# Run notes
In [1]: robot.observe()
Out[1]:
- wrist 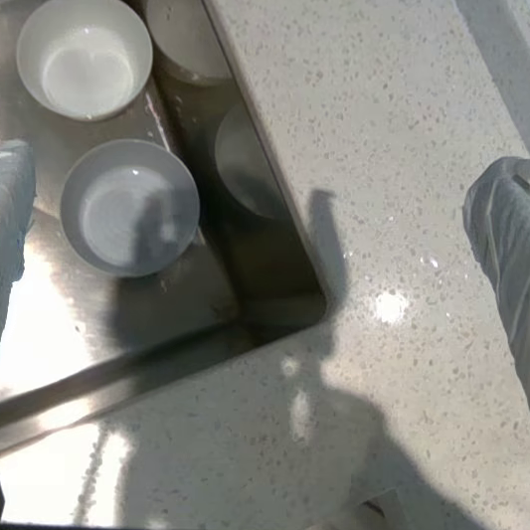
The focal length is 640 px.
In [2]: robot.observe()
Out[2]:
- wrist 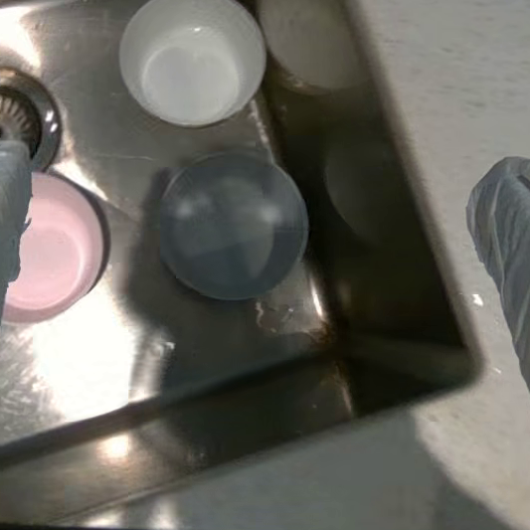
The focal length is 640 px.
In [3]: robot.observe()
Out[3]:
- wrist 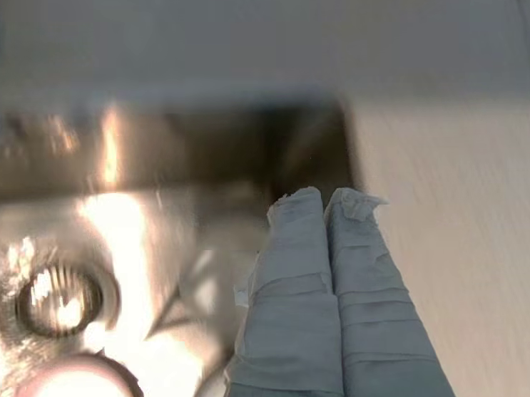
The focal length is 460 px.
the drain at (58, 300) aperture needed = 9.0 cm.
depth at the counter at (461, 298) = 35.0 cm.
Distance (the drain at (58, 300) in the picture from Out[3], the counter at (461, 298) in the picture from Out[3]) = 40.8 cm.
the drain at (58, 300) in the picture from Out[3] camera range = 49.8 cm.
